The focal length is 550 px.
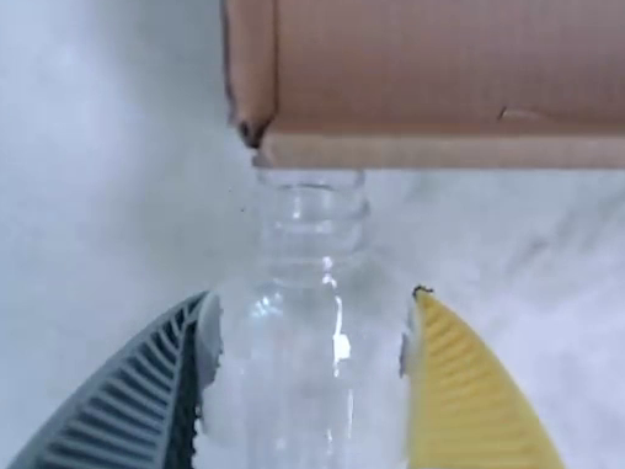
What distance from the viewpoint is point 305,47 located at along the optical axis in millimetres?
125

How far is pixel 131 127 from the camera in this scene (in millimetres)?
129

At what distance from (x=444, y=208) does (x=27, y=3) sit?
4.23 inches

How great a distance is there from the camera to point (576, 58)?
0.126m

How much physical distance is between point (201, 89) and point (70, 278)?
0.057 meters

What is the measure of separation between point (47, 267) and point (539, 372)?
0.411ft

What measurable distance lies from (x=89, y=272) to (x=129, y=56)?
5.3 centimetres

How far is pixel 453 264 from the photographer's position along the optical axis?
0.138 metres

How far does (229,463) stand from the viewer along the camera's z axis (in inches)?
5.33

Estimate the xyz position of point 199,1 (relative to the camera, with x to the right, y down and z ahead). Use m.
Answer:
(-0.025, -0.053, 0.124)

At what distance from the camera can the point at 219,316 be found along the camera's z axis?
0.119 meters

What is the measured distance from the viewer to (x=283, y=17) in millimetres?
124

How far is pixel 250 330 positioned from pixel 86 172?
2.13 inches

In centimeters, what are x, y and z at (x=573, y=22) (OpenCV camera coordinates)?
(5.7, -4.6, 12.4)

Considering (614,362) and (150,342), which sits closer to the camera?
(150,342)

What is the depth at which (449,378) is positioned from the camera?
98 millimetres

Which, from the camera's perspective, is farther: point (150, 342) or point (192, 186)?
point (192, 186)

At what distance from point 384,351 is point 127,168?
2.93 inches

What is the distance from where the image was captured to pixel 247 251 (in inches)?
5.32

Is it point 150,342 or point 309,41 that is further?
point 309,41

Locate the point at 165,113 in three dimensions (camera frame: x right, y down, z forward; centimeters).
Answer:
(-3.4, -2.8, 12.8)
